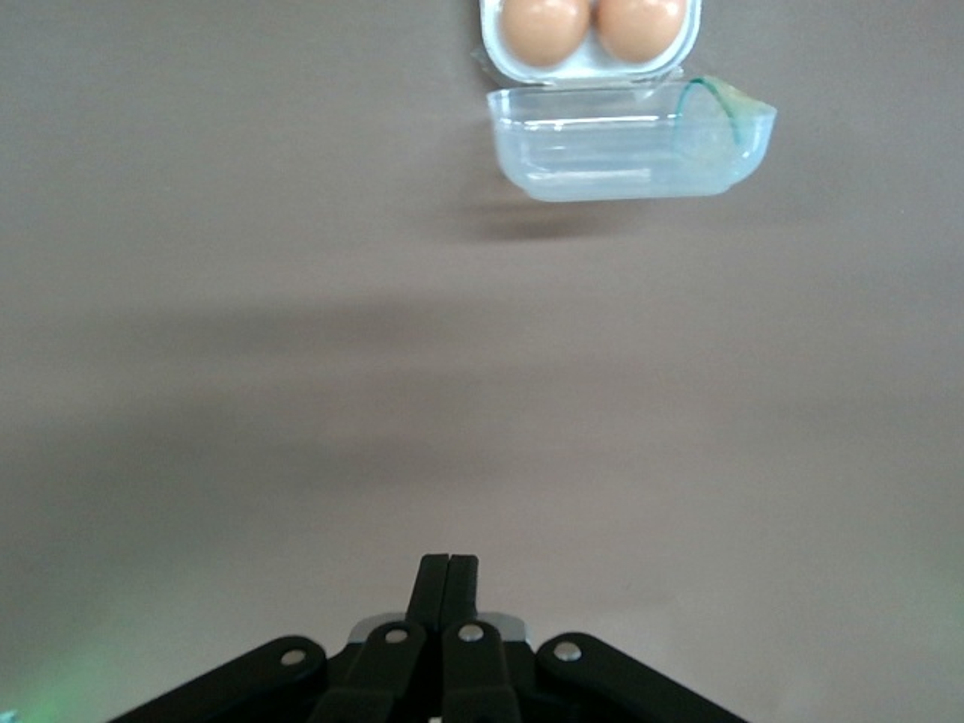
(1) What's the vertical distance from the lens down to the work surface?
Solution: About 336 mm
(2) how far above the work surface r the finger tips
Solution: About 202 mm
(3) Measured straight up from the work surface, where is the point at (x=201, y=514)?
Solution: About 0 mm
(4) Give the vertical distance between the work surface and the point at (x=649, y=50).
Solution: About 41 mm
